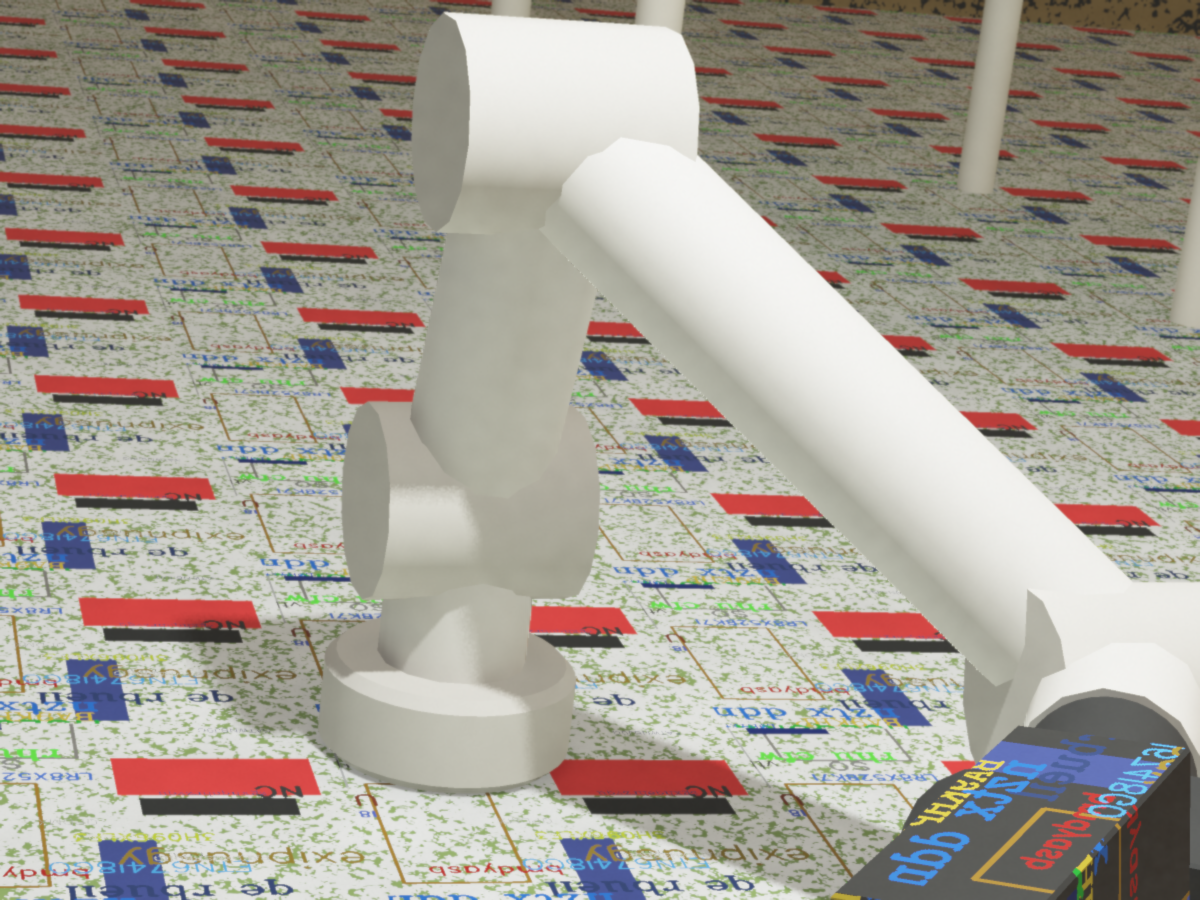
Seen from the camera, of the point at (1011, 230) and the point at (889, 599) the further one is the point at (1011, 230).
The picture puts the point at (1071, 841) at a depth of 1.7 ft.
Behind the point at (28, 467), at a greater camera distance, sits the point at (737, 153), by 3.0 ft.
The range from the camera to the point at (543, 511) is 3.1 ft.
